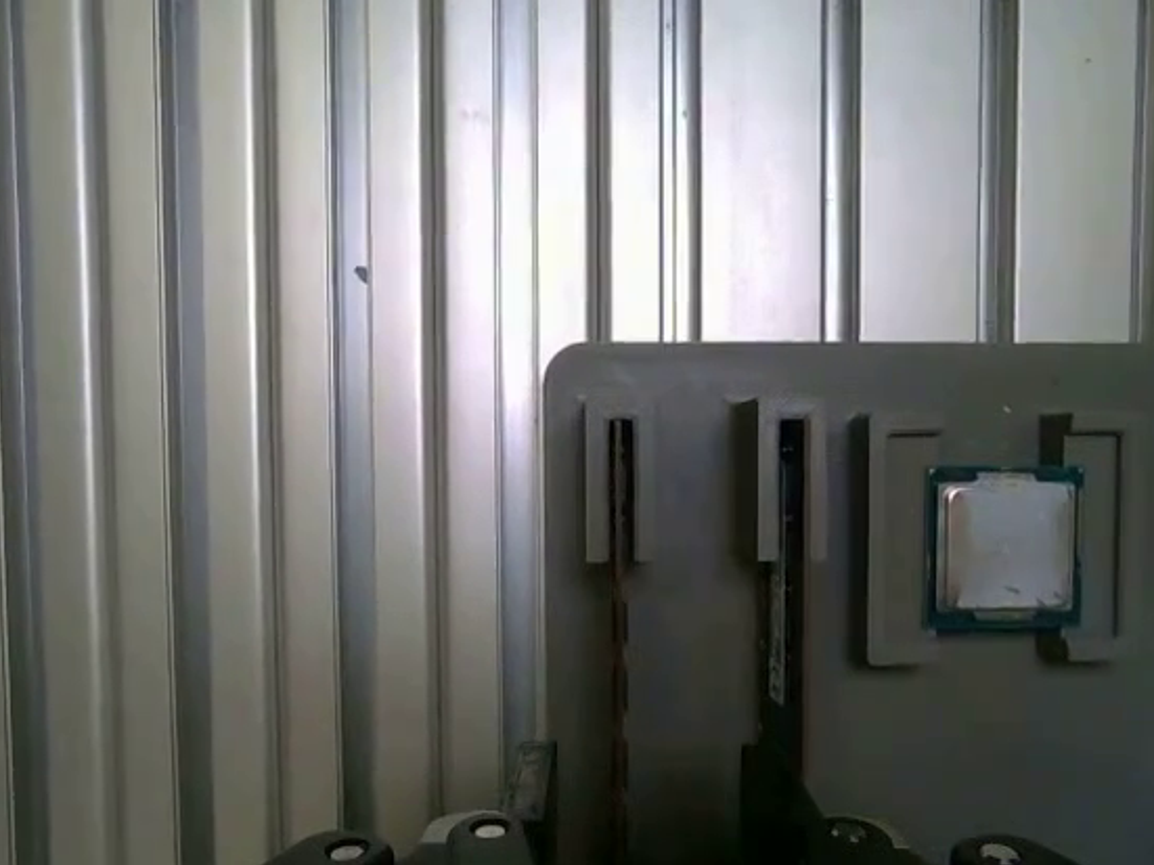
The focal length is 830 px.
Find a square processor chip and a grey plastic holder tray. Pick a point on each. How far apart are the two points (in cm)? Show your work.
Square processor chip: at (1002, 524), depth ~ 18.5 cm
Grey plastic holder tray: at (1073, 742), depth ~ 20.0 cm
Offset in the image plane ~ 5.9 cm
Depth offset = 20.0 - 18.5 = 1.5 cm
Total distance = sqrt(offset in the image plane**2 + depth offset**2) = sqrt(5.9**2 + 1.5**2) = 6.1 cm
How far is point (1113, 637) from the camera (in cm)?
19.0
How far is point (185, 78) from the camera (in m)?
0.194
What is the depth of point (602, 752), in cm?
19.5
